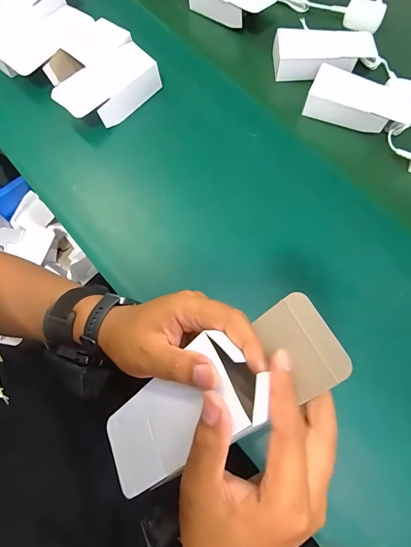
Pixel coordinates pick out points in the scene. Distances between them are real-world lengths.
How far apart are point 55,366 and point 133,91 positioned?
1.286 feet

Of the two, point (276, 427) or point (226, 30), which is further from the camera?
point (226, 30)

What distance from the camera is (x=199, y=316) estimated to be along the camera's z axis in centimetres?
23.7

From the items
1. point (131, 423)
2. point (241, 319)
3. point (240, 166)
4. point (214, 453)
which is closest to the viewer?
point (214, 453)

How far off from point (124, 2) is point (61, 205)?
46.4cm

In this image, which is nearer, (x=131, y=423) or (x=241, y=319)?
(x=241, y=319)

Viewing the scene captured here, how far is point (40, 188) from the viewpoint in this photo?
461 millimetres

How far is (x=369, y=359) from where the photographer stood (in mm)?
403

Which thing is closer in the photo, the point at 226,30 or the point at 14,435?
the point at 14,435

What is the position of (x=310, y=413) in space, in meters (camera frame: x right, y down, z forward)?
(0.067, 0.089, 0.212)

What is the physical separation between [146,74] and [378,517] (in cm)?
61.7

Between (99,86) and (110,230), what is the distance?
22.4 centimetres

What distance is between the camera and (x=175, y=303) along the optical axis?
0.245 m

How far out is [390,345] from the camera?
1.315ft

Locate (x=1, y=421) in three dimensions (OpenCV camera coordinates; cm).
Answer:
(-16.5, 11.9, 27.0)

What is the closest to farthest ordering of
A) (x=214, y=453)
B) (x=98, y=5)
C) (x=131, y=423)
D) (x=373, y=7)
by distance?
(x=214, y=453) → (x=131, y=423) → (x=373, y=7) → (x=98, y=5)

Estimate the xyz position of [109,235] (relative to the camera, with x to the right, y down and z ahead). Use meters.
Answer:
(-0.133, -0.054, 0.451)

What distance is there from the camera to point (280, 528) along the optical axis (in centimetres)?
18.5

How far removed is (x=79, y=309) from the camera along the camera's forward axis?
0.295m

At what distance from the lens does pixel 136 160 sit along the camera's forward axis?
483 mm

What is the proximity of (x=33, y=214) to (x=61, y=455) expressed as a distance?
0.787m

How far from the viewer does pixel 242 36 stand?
21.79 inches

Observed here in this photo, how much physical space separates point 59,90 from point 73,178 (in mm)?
145
